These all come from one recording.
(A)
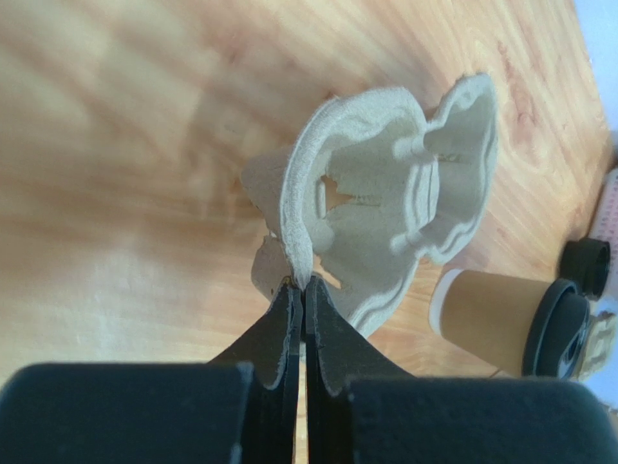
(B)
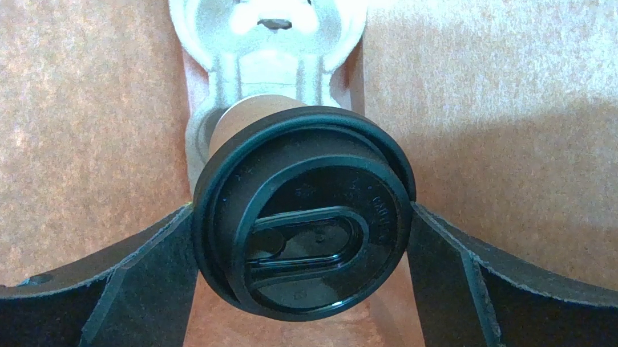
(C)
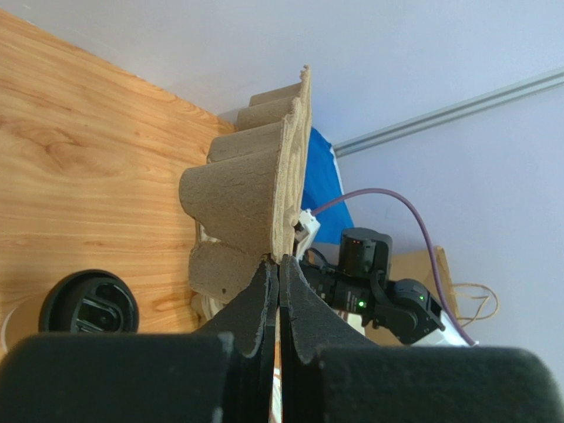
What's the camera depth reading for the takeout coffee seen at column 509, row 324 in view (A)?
30.5 centimeters
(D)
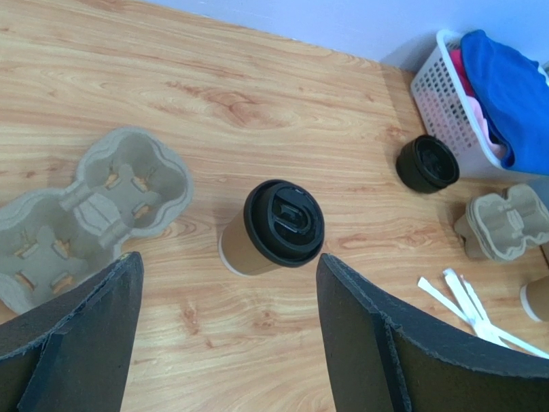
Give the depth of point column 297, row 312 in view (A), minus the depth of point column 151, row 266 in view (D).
-32.7 centimeters
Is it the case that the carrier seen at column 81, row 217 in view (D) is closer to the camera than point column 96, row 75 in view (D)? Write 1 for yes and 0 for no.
1
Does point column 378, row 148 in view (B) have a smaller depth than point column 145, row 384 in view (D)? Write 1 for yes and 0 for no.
1
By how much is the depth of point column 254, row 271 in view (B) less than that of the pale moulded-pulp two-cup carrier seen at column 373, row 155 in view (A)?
7.7 centimeters
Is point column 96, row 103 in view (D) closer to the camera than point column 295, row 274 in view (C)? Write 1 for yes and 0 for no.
0
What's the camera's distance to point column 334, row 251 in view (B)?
13.2 centimeters
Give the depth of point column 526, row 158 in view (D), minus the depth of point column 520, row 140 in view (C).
-18.1 centimeters
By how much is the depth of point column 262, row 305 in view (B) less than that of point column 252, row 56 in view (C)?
45.6 centimeters
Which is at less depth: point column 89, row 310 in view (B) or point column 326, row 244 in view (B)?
point column 89, row 310 in view (B)
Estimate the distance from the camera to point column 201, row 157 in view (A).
18.4 centimeters
